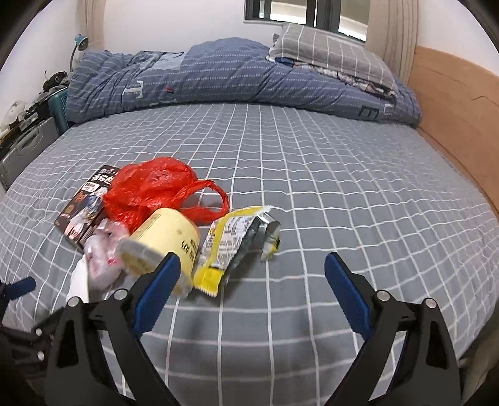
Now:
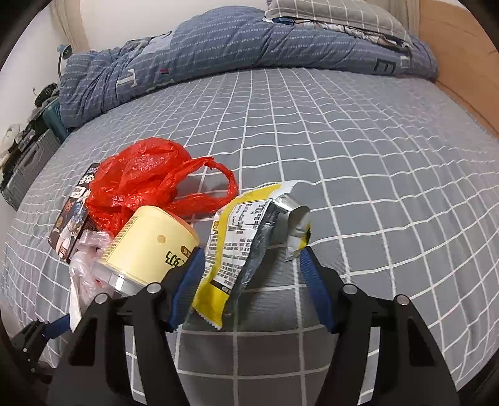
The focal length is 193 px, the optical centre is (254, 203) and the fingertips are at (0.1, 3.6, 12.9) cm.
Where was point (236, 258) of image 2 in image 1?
[229, 250]
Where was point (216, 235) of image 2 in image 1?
[212, 237]
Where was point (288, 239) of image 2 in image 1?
[264, 244]
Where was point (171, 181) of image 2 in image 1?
[184, 194]
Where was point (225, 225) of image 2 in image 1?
[222, 230]
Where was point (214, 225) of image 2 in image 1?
[210, 231]
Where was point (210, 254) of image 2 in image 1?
[206, 251]
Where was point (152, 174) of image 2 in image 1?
[170, 186]
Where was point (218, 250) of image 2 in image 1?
[214, 247]
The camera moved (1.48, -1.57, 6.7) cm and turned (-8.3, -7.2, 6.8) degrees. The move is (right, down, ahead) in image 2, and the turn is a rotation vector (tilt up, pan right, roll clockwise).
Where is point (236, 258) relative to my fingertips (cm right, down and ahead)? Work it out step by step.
In image 1: (229, 250)
Lens distortion: small
Without the rotation = (229, 250) rotated by (8.3, 7.2, -6.8) degrees = (258, 222)
Parallax in y = 222 - 258 = -36 px
Pixels from centre = 222 - 203 = 19 px
Depth = (focal length * move down - pixels from centre * move ahead) / parallax = (193 * (-1.57) - 19 * 6.7) / (-36) = (-303.01 - 127.3) / (-36) = -430.31 / (-36) = 12.0 cm
Right of the camera = (x - centre x) * depth / focal length = (236 - 254) * 12.0 / 193 = -1.1 cm
Down from the camera = (y - centre y) * depth / focal length = (258 - 203) * 12.0 / 193 = 3.4 cm
Offset = (right, down, depth) - fingertips = (-1.1, 3.4, 12.0) - (0.1, 3.6, 12.9) = (-1.2, -0.2, -0.9) cm
Between the fingers? yes
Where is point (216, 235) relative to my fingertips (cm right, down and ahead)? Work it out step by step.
In image 1: (212, 237)
Lens distortion: small
Without the rotation = (212, 237) rotated by (8.3, 7.2, -6.8) degrees = (240, 212)
Parallax in x = 240 - 216 = 24 px
Pixels from centre = 240 - 254 = -14 px
Depth = (focal length * move right - pixels from centre * move ahead) / parallax = (193 * 1.48 - (-14) * 6.7) / 24 = (285.64 - (-93.8)) / 24 = 379.44 / 24 = 15.8 cm
Right of the camera = (x - centre x) * depth / focal length = (216 - 254) * 15.8 / 193 = -3.1 cm
Down from the camera = (y - centre y) * depth / focal length = (235 - 203) * 15.8 / 193 = 2.6 cm
Offset = (right, down, depth) - fingertips = (-3.1, 2.6, 15.8) - (0.1, 3.6, 12.9) = (-3.2, -1.0, 2.9) cm
Between the fingers? no
